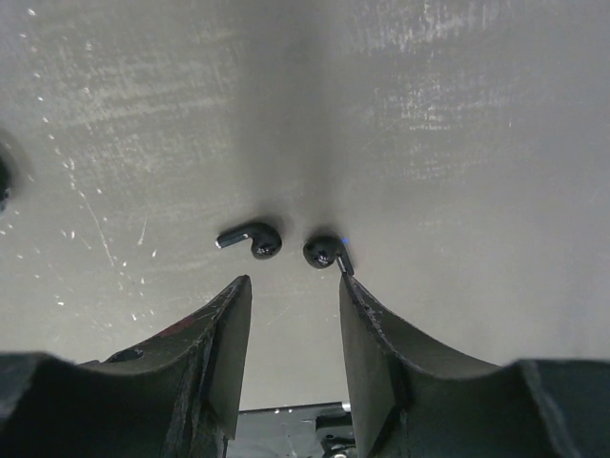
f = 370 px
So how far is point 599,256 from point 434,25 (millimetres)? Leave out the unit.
144
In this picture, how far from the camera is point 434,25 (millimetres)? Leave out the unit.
125
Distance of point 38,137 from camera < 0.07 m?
no
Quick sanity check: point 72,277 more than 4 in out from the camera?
yes
